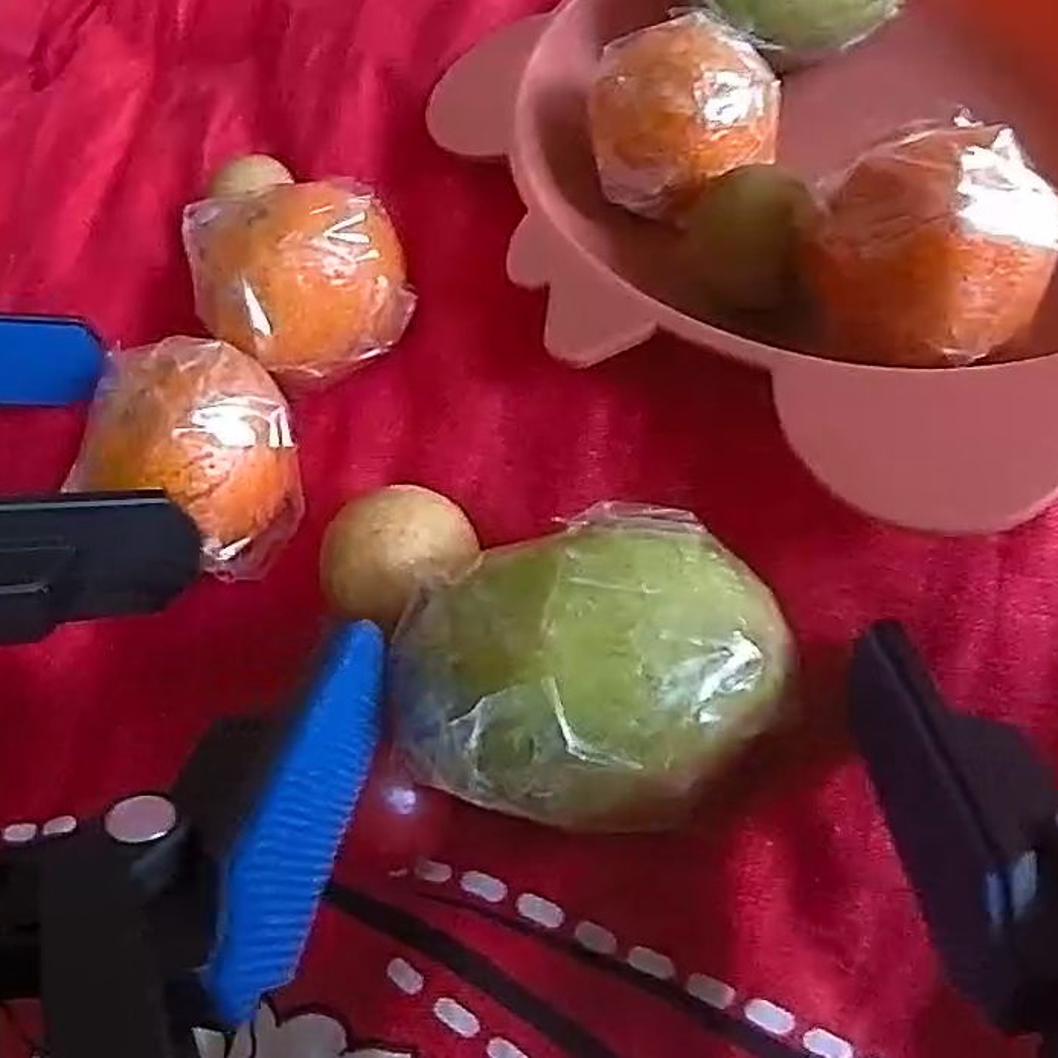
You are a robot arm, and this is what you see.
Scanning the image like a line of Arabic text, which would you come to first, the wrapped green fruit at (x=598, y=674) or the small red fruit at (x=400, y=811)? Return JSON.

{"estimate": "the wrapped green fruit"}

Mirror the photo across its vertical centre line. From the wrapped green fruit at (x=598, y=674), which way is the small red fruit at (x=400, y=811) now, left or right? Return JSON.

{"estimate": "right"}

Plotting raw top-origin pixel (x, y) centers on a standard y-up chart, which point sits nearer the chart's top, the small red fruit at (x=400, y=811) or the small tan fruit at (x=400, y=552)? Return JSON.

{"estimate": "the small red fruit"}

